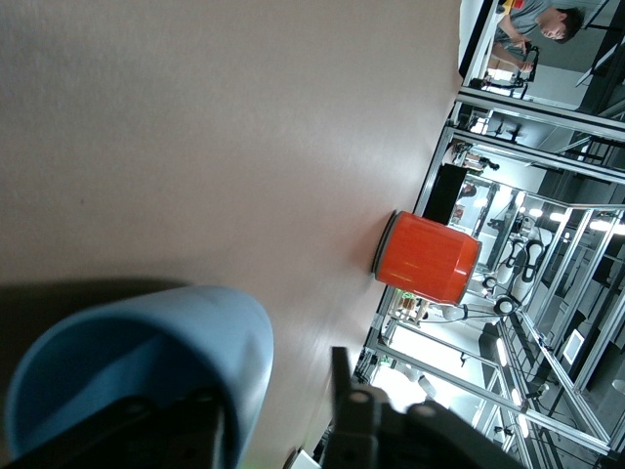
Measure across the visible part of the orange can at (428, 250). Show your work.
Physical size ~ 16.2 cm
Edges: (413, 292), (439, 224)
Size in the image = sqrt((439 - 413)**2 + (292 - 224)**2) = 73 px
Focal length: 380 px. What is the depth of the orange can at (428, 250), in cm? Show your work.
Depth = focal length * physical size / size in the image = 380 * 16.2 / 73 = 84.3 cm
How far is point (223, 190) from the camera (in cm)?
21.1
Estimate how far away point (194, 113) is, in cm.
16.9
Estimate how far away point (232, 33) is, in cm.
17.3
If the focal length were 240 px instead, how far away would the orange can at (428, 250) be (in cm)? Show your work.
Depth = focal length * physical size / size in the image = 240 * 16.2 / 73 = 53.3 cm
